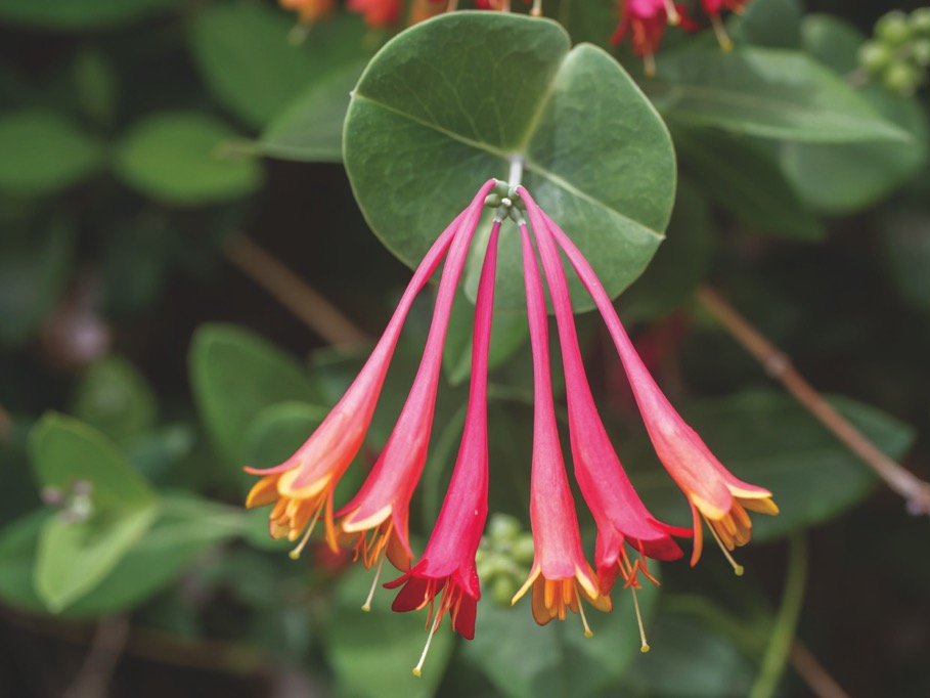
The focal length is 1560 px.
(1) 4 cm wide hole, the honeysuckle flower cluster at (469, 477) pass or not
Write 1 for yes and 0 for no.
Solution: 0
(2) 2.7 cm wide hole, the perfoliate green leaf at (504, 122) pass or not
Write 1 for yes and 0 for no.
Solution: 0
